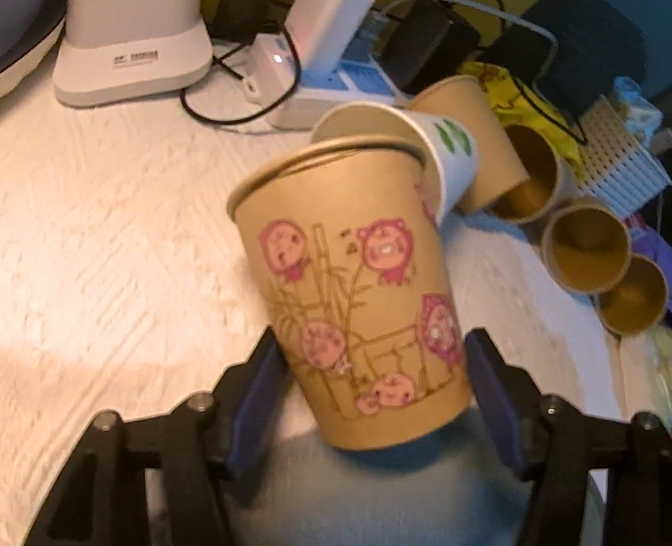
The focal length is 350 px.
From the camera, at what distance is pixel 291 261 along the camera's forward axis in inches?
3.65

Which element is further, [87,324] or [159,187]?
[159,187]

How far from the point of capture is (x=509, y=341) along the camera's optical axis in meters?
0.19

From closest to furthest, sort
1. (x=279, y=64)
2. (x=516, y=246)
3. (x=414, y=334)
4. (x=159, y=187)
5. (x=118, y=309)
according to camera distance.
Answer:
(x=414, y=334) → (x=118, y=309) → (x=159, y=187) → (x=279, y=64) → (x=516, y=246)

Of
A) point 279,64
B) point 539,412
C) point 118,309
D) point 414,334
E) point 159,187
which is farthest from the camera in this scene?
point 279,64

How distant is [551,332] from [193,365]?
222 millimetres

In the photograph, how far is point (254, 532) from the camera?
95mm

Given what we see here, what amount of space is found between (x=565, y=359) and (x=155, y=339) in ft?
0.81

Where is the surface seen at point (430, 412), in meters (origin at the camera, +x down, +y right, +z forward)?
(0.040, 0.026, 0.090)

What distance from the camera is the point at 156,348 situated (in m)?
0.12

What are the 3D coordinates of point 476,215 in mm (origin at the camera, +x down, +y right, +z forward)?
(-41, 100, 232)

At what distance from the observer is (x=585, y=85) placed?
31.0 centimetres

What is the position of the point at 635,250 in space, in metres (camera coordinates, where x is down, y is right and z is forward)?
(-0.020, 0.357, 0.303)

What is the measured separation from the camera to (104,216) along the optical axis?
0.410 feet

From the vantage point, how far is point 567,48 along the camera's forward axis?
0.29 metres

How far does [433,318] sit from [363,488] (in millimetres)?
77

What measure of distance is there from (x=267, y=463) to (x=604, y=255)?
0.27 m

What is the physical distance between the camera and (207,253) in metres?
0.14

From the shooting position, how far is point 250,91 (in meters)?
0.19

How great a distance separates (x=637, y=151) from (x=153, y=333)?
1.273 ft

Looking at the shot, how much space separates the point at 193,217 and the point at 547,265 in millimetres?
250

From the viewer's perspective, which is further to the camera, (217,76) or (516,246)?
(516,246)

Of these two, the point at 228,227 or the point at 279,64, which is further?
the point at 279,64
